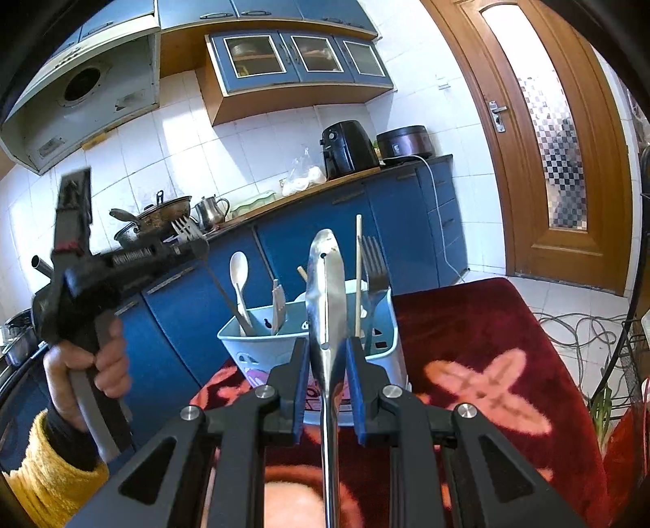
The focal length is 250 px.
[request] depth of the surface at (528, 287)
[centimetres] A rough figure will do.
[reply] 110 centimetres.
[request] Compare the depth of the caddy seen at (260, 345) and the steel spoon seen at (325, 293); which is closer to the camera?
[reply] The steel spoon.
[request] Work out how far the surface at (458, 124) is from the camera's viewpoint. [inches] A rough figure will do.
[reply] 42 inches.
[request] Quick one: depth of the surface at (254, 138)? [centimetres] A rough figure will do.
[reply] 112 centimetres.
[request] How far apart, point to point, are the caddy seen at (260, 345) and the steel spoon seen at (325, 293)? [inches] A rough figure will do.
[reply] 5 inches.
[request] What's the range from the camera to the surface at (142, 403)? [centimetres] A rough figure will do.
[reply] 55 centimetres.
